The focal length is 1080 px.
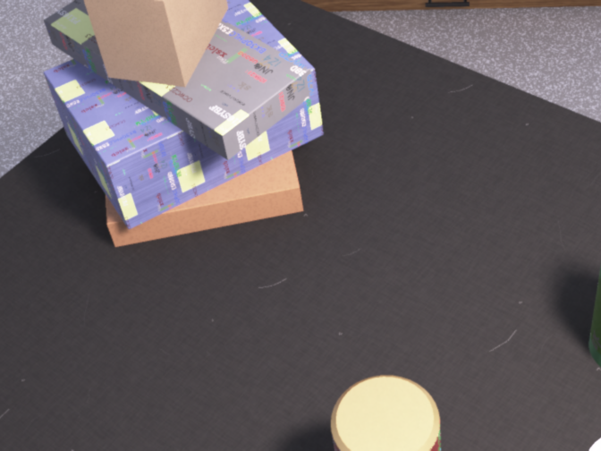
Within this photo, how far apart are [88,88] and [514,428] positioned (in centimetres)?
47.9

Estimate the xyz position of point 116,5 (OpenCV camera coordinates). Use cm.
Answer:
(-14.8, -17.7, 87.2)

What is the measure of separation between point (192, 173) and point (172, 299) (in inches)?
4.50

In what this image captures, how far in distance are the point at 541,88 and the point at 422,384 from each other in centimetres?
163.0

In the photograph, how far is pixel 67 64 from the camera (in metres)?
1.007

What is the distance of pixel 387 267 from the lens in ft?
3.137

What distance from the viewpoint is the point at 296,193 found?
99.2 centimetres

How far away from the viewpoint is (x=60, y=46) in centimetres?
101.7

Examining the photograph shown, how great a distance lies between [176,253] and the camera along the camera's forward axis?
39.14 inches

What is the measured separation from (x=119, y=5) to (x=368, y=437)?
0.401 metres

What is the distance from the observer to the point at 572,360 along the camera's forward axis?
0.871 meters

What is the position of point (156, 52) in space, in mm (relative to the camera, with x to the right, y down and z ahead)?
(-120, -144, 898)

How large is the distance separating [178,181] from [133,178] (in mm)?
46

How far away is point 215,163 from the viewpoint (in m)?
0.977

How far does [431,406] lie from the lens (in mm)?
731

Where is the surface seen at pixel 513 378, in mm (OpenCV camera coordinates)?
(172, 123, 866)

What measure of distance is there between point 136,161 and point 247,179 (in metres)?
0.118

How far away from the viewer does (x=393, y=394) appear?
0.741m
